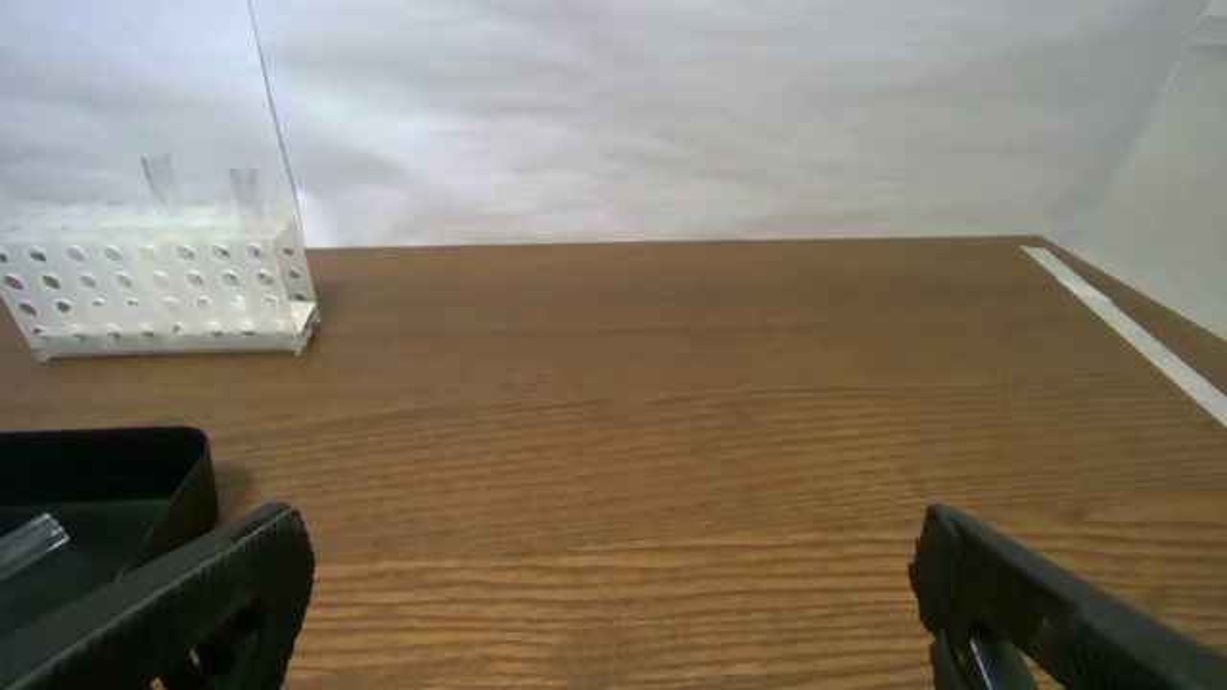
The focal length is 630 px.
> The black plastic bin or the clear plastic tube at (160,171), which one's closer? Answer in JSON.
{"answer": "black plastic bin"}
